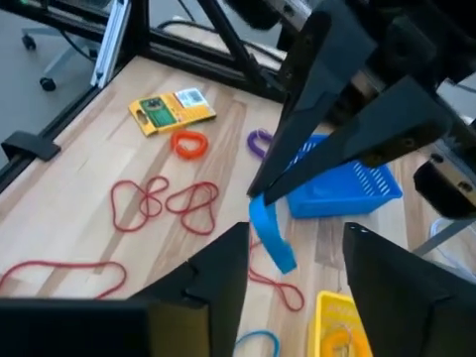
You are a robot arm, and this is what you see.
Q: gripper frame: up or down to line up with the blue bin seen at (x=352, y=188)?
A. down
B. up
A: A
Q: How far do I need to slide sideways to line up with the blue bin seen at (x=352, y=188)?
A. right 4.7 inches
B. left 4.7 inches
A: A
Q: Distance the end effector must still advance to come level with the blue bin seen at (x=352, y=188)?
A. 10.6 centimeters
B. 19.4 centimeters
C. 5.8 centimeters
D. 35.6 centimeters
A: D
